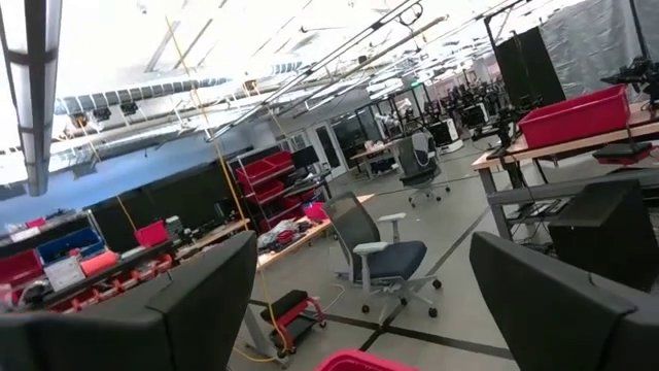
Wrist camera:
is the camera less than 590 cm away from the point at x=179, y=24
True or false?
True

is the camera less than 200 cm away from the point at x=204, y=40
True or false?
False

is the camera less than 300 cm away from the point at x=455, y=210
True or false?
False

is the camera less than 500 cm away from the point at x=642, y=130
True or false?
True

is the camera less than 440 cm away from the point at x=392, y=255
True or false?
True

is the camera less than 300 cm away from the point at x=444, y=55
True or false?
False

